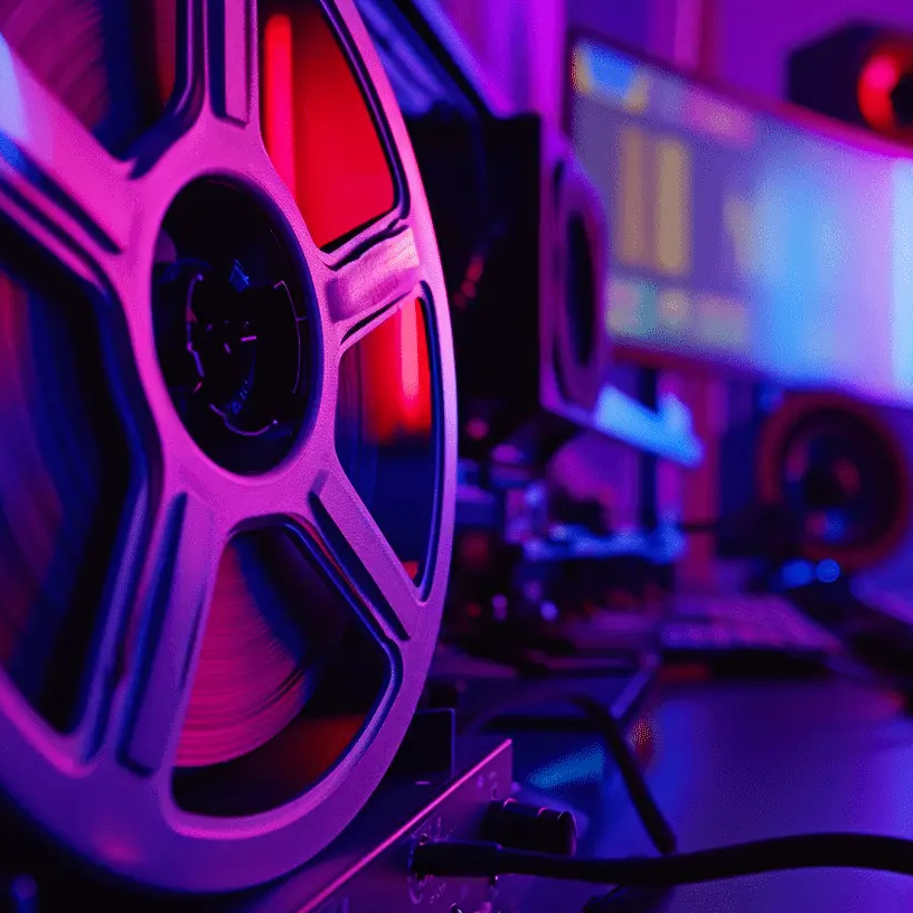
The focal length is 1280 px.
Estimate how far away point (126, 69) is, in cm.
39.9
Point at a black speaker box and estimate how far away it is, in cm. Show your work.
Position in the image: (517, 281)
Opposite edges: (498, 121), (540, 463)
Size in the image = sqrt((540 - 498)^2 + (463 - 121)^2) = 345 px
True size ≈ 22.4 cm
Distance = focal length * true size / size in the image = 1280 * 22.4 / 345 = 83.1 cm
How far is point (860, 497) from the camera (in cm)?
195.2
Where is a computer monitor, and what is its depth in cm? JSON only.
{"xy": [763, 235], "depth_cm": 163.3}
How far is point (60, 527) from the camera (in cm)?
36.5
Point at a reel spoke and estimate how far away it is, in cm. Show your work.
Position in the image: (172, 624)
Opposite edges: (142, 769), (195, 495)
Size in the image = sqrt((195 - 142)^2 + (769 - 495)^2) = 279 px
True size ≈ 8.2 cm
Distance = focal length * true size / size in the image = 1280 * 8.2 / 279 = 37.6 cm
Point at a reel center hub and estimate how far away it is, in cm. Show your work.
Position in the image: (234, 328)
Opposite edges: (210, 181), (256, 471)
Size in the image = sqrt((256 - 210)^2 + (471 - 181)^2) = 294 px
True size ≈ 10.0 cm
Distance = focal length * true size / size in the image = 1280 * 10.0 / 294 = 43.5 cm
